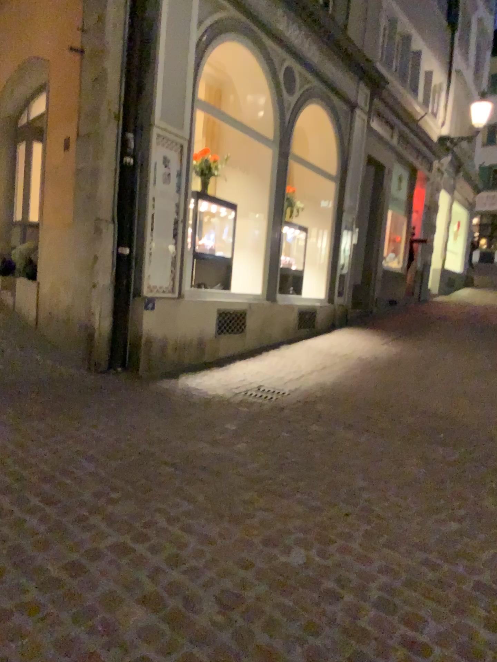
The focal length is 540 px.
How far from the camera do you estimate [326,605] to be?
199cm

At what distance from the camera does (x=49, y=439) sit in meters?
3.20

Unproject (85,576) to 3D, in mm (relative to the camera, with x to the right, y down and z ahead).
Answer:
(-586, 915, 1967)

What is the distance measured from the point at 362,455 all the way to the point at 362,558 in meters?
1.21

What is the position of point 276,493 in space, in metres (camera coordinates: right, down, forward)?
(0.15, 0.88, 2.82)

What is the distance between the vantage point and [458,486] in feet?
10.4

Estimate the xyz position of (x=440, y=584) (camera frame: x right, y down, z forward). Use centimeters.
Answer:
(78, 106, 222)

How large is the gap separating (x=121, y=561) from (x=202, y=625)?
441mm

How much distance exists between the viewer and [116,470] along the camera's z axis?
2.88 meters

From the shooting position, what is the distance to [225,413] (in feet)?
13.5

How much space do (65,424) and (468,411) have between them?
132 inches

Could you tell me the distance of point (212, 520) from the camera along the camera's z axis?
248 cm

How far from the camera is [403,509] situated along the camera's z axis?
281 cm

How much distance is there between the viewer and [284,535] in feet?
7.96

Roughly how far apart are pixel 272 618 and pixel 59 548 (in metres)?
0.87

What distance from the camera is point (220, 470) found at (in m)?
3.03

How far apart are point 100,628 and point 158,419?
2130mm
